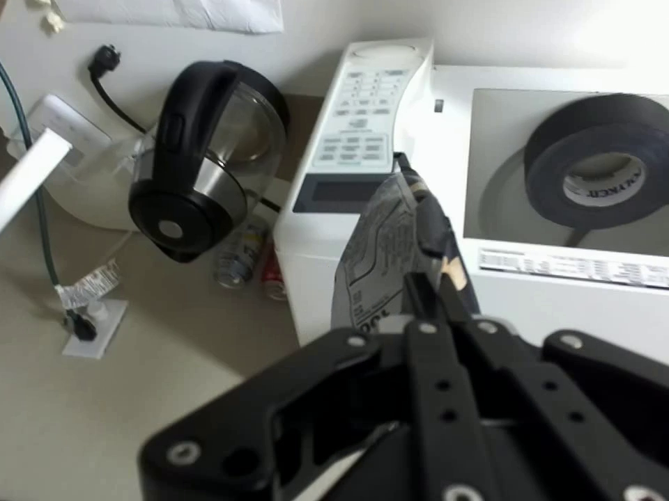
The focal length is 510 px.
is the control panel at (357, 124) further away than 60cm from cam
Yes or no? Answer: no
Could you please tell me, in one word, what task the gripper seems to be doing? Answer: Grasping
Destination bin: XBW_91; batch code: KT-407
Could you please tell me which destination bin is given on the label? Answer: XBW_91
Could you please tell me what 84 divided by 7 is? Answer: It is 12.
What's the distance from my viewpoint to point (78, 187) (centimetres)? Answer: 86.9cm
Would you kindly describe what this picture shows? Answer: A black robotic gripper is at a crinkled packet in front of a white appliance with a keypad, with a kettle, cans, cables and a roll of tape nearby.
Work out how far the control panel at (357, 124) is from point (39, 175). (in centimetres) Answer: 37.2cm
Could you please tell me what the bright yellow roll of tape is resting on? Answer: The roll of tape is actually dark, not yellow.
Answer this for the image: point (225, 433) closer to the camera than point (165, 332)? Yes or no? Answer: yes
